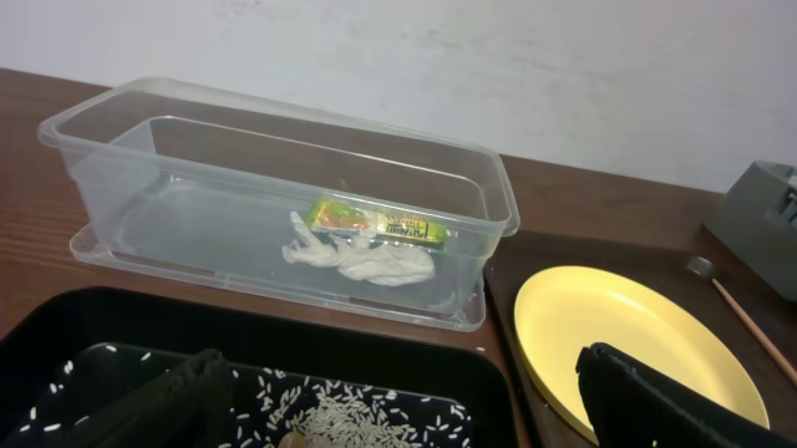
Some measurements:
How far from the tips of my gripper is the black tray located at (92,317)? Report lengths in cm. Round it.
23 cm
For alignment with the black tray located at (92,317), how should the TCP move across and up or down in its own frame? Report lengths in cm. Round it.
left 18 cm, down 8 cm
